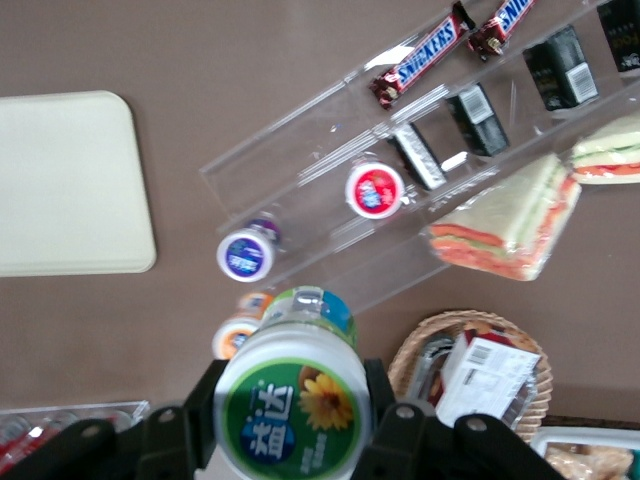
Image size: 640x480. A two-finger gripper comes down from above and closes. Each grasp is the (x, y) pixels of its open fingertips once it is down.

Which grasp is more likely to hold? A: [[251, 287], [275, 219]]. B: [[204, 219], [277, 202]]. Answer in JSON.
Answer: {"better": "A", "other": "misses"}

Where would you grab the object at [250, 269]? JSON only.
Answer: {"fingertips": [[224, 227], [278, 271]]}

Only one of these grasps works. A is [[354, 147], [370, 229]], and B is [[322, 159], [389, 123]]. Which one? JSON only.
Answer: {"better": "A", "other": "misses"}

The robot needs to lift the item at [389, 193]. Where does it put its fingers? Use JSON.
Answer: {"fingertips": [[340, 201], [408, 173]]}

